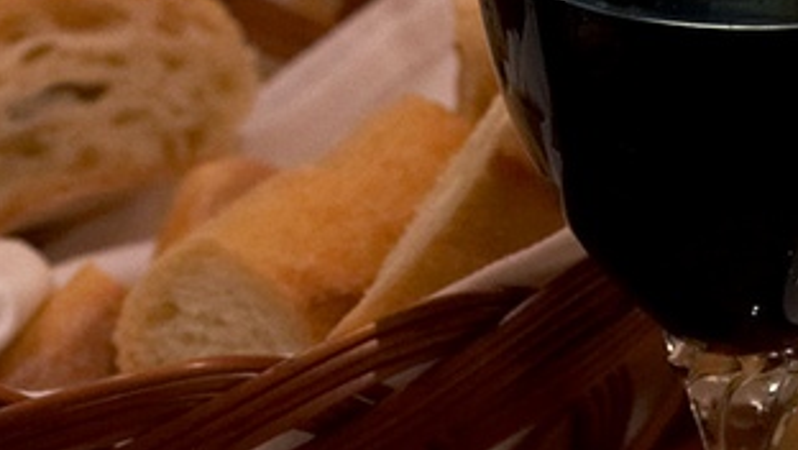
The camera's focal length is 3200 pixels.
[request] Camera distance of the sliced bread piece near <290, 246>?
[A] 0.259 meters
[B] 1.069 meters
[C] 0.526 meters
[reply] [C]
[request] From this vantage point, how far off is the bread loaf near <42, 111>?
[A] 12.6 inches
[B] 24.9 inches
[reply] [B]
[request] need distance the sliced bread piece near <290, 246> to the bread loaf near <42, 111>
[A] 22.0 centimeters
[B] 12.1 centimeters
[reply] [B]
